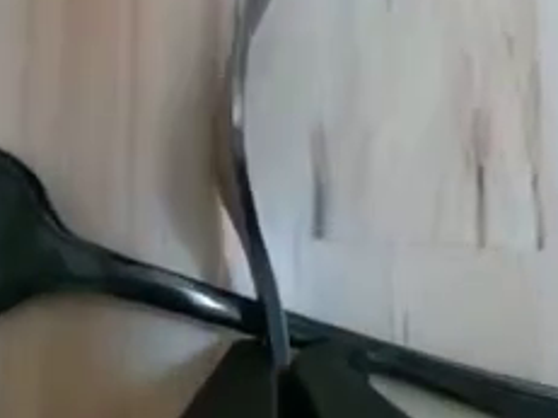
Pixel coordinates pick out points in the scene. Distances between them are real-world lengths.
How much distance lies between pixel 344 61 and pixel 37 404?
64mm

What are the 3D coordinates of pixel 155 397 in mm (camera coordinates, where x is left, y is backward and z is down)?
(16, -100, 25)

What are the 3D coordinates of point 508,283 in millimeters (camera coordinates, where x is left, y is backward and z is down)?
(-33, -117, 11)

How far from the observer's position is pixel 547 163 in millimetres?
122

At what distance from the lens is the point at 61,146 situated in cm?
10.2

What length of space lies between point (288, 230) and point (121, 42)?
3.4cm

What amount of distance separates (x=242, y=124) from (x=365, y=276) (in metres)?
0.027

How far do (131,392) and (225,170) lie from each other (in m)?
0.032

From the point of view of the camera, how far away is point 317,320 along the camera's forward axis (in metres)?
0.108

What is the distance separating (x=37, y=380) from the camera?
0.316 ft

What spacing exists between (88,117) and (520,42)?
0.066m

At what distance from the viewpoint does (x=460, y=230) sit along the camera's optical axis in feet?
0.381

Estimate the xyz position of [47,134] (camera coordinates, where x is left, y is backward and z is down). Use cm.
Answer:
(3.1, -10.1, -1.0)

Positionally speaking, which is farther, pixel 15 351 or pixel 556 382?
pixel 556 382

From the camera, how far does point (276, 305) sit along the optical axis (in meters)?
0.104

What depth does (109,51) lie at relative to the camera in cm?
10.5

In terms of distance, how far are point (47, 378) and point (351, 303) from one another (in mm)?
43

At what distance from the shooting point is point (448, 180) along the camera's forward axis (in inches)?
4.59

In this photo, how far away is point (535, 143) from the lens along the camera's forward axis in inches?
4.80
